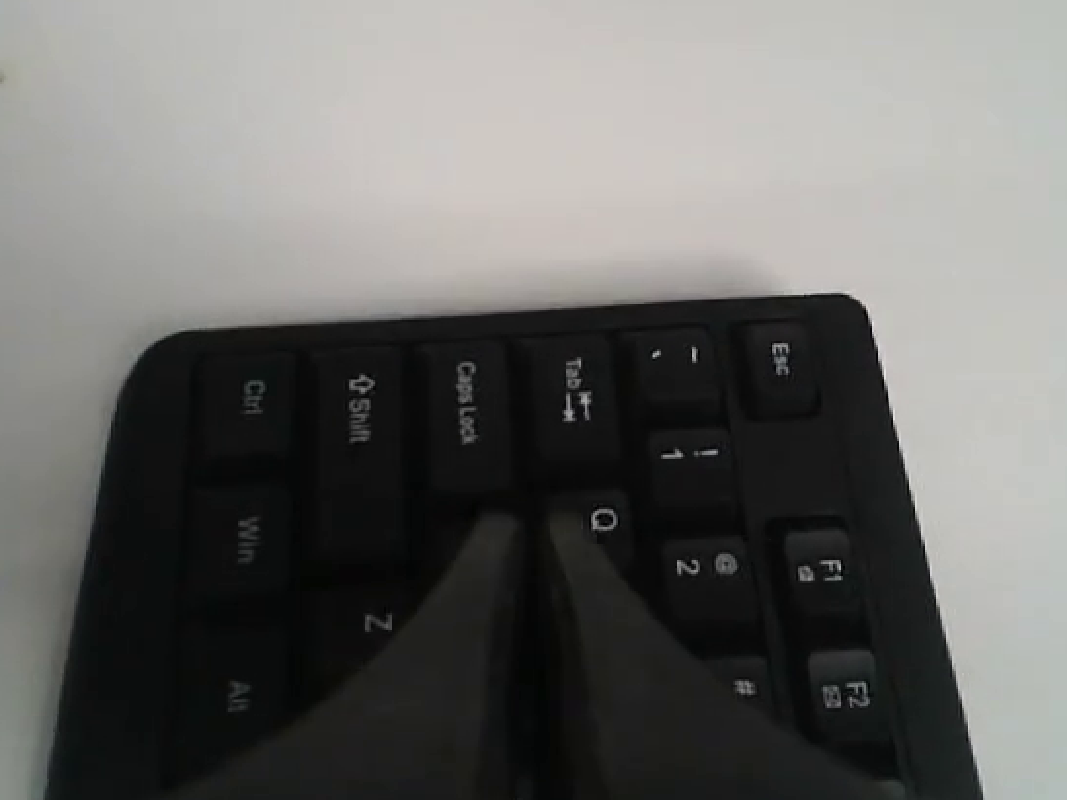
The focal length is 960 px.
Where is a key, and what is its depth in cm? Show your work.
Position in the image: (242, 389)
Opposite edges: (199, 407), (293, 407)
Size in the image = 293 - 199 = 94 px
Real size ~ 1.7 cm
Depth = focal length * real size / size in the image = 960 * 1.7 / 94 = 17.4 cm
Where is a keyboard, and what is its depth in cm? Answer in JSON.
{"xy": [299, 473], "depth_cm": 16.6}
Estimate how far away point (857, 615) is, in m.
0.158
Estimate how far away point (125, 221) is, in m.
0.204
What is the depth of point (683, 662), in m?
0.081
